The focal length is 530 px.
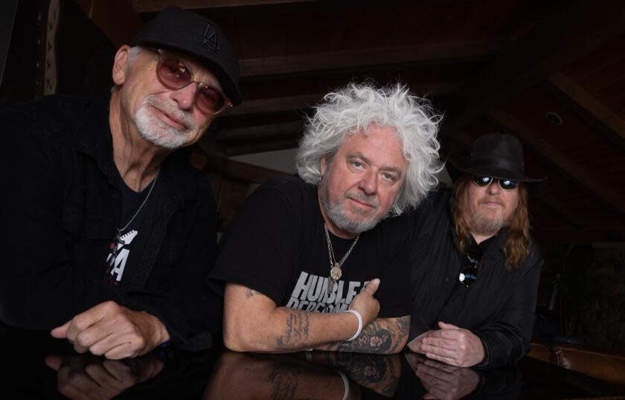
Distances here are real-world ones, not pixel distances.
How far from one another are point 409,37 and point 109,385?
4519 mm

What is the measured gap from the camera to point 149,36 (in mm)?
1623

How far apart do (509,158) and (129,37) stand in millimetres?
2259

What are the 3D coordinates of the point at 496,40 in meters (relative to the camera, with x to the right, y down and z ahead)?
(1.84, -1.60, 5.27)

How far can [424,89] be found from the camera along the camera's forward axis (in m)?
6.75

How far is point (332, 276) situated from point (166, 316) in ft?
2.06

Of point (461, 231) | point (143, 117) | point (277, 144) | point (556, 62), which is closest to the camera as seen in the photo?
point (143, 117)

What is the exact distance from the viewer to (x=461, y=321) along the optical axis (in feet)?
8.38

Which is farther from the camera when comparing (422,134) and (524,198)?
(524,198)

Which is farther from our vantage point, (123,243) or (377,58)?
(377,58)

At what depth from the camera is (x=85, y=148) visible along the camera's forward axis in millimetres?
1553

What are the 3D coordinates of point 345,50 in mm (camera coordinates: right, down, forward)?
(311, -1401, 4945)

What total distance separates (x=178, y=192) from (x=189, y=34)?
1.83 feet

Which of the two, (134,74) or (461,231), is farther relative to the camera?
(461,231)

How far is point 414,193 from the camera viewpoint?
2.22m

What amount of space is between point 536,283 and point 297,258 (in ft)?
4.59

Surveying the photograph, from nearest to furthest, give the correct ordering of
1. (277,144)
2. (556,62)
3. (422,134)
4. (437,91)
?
(422,134) < (556,62) < (437,91) < (277,144)

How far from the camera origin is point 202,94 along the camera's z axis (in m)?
1.70

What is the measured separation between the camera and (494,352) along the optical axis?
214 centimetres

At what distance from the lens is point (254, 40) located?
14.1 feet

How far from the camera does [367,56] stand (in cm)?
499

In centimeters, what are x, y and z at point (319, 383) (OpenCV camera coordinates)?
(2, 43, 123)

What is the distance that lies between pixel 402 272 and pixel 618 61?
388cm
